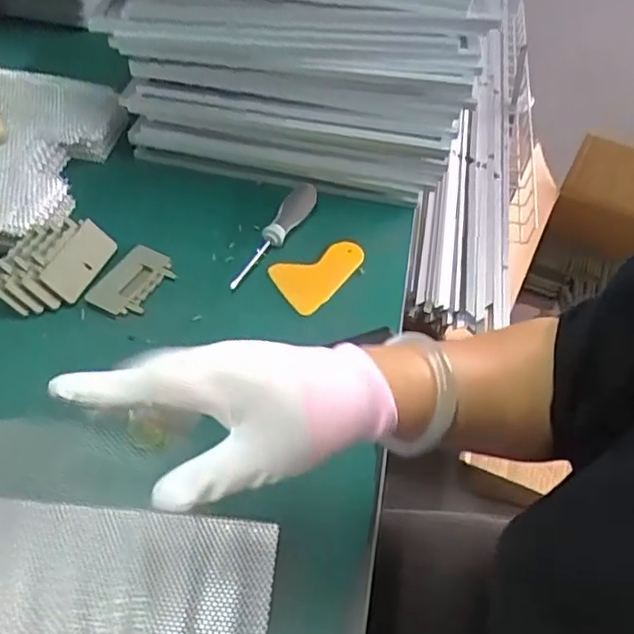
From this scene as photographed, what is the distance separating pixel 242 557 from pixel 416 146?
1.377 ft

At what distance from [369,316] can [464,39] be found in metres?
0.282

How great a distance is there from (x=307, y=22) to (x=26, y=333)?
0.383 metres

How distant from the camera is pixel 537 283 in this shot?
4.259ft

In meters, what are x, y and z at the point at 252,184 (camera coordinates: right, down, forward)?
(-0.075, -0.154, 0.717)

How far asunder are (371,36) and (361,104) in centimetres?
6.5

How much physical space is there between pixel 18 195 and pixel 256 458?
1.493 ft

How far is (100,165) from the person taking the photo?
2.372 ft

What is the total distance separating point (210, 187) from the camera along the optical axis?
736 mm

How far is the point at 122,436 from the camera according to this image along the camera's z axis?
1.243 feet

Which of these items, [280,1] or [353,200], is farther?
[353,200]

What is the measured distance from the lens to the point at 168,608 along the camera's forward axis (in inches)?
16.84

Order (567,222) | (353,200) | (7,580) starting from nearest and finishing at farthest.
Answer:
(7,580), (353,200), (567,222)

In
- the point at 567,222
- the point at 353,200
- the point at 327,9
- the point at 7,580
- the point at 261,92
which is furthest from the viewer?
the point at 567,222

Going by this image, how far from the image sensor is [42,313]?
57.6 cm

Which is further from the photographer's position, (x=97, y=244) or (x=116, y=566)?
(x=97, y=244)

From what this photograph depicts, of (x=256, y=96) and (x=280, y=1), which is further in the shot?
(x=256, y=96)

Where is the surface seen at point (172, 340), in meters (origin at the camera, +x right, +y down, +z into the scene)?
(-0.135, 0.022, 0.570)

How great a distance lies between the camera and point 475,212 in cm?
107.1

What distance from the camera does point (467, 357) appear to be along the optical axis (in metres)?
0.402

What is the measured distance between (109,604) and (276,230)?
14.73 inches

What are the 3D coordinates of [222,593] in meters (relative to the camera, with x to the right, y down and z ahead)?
(-0.067, 0.195, 0.431)

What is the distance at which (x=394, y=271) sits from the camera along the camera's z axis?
0.704 metres
